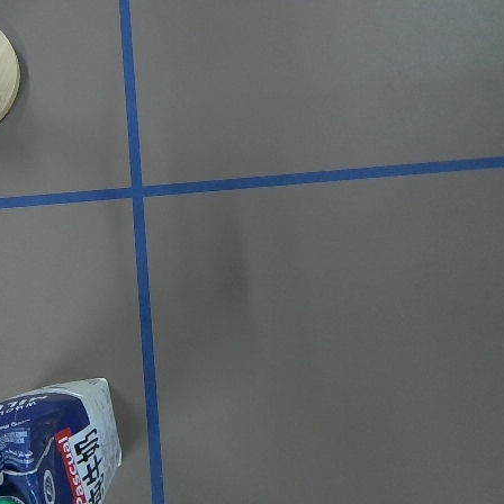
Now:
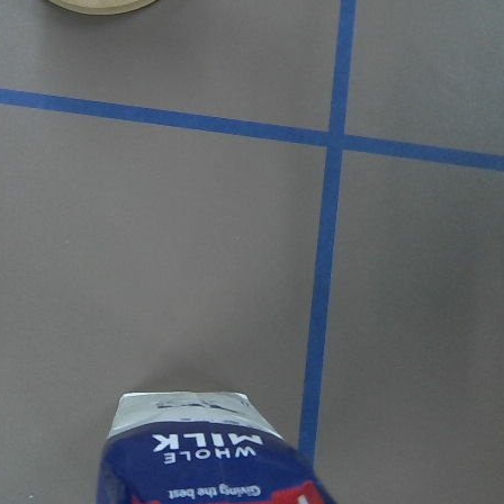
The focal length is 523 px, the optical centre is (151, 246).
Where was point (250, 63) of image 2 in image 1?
[70, 151]
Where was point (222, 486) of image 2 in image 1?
[12, 423]
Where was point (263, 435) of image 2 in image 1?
[51, 394]
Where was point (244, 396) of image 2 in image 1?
[103, 379]
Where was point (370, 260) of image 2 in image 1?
[174, 268]
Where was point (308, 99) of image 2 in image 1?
[114, 167]
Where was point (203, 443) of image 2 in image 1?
[13, 405]
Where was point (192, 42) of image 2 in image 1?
[29, 145]
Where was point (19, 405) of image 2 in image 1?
out of view
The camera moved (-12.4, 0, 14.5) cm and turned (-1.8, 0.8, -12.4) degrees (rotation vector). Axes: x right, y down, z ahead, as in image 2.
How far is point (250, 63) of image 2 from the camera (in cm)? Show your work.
Same point in image 1: (70, 151)
Lens distortion: small
Corrected for the turn = (70, 151) rotated by (1.8, -0.8, 12.4) degrees = (86, 118)
Shift in x = 86 - 250 = -164 px
Pixels from centre = 86 - 151 = -65 px
Depth = (focal length * move right - pixels from centre * move ahead) / shift = (523 * (-12.4) - (-65) * 14.5) / (-164) = (-6485.2 - (-942.5)) / (-164) = -5542.7 / (-164) = 33.8 cm
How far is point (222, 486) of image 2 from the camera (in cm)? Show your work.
Same point in image 1: (12, 423)
Lens distortion: small
Corrected for the turn = (12, 423) rotated by (1.8, -0.8, 12.4) degrees = (-27, 371)
Shift in x = -27 - 222 = -249 px
Pixels from centre = -27 - 151 = -178 px
Depth = (focal length * move right - pixels from centre * move ahead) / shift = (523 * (-12.4) - (-178) * 14.5) / (-249) = (-6485.2 - (-2581)) / (-249) = -3904.2 / (-249) = 15.7 cm
